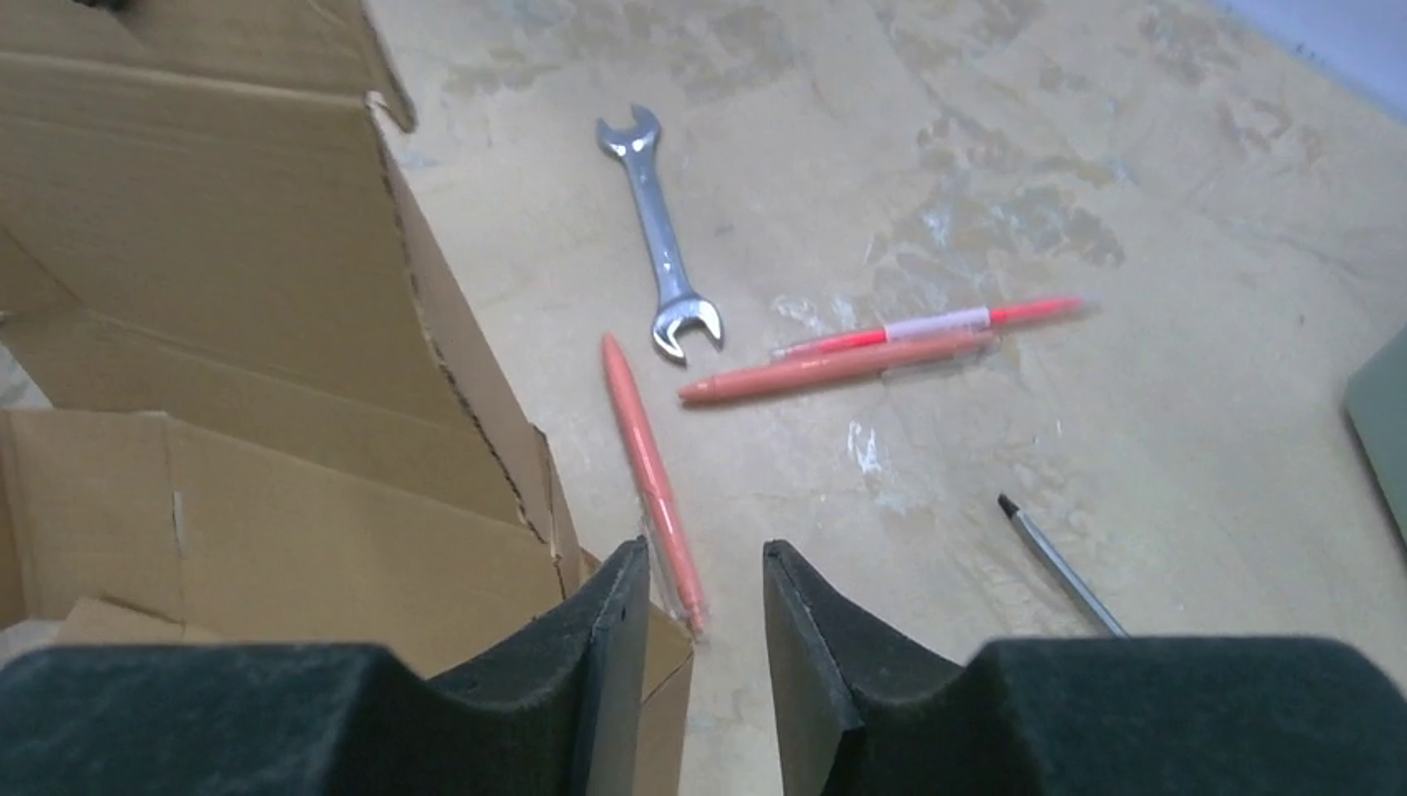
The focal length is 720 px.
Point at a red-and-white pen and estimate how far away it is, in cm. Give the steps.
Location: (974, 319)
Opposite edges: (779, 348), (1091, 301)
Size in pixels = sqrt((1091 - 779)**2 + (348 - 301)**2) = 316 px
Real size ~ 14.9 cm
Distance = focal length * real size / size in pixels = 720 * 14.9 / 316 = 33.9 cm
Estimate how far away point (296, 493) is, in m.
0.250
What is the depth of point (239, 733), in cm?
3.2
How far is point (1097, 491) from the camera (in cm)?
29.4
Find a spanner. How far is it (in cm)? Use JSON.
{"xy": [686, 307], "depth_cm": 34.5}
